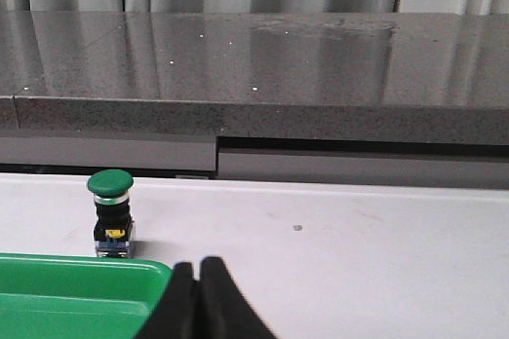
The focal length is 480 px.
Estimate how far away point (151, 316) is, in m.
0.087
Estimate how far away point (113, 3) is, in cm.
105.2
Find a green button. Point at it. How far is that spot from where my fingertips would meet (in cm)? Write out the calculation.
Where the fingertips would meet: pixel (206, 296), depth ≈ 11.7 cm
Green button: pixel (109, 183), depth ≈ 39.5 cm
Ahead = object depth - fingertip depth = 39.5 - 11.7 = 27.8 cm
Right of the fingertips ≈ -7.2 cm
Down from the fingertips ≈ -1.7 cm
Distance = √(ahead² + right² + down²) = √(27.8² + (-7.2)² + (-1.7)²) = 28.8 cm
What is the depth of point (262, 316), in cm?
36.3
